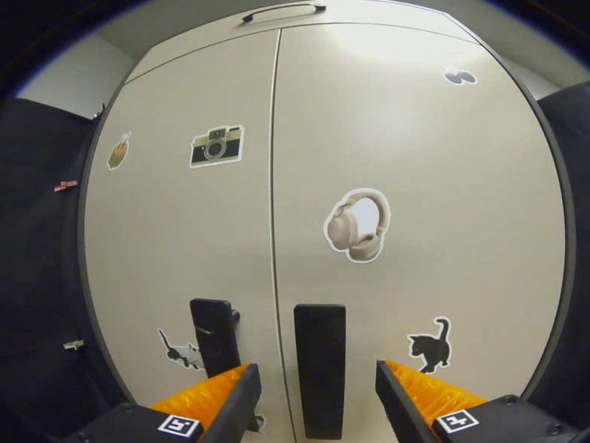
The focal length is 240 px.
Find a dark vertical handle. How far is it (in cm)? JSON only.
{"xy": [318, 384], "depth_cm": 14.4}
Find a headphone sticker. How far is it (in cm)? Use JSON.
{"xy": [361, 248], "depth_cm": 15.3}
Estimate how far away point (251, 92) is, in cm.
15.3
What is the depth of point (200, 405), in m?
0.083
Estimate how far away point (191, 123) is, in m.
0.161
